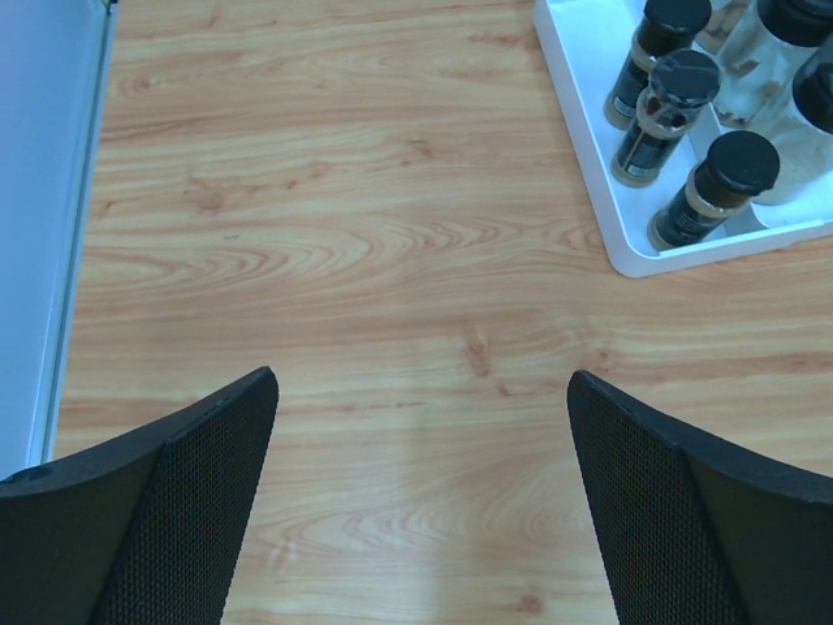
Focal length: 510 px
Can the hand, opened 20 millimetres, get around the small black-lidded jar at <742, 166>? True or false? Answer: false
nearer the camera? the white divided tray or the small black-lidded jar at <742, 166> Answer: the small black-lidded jar
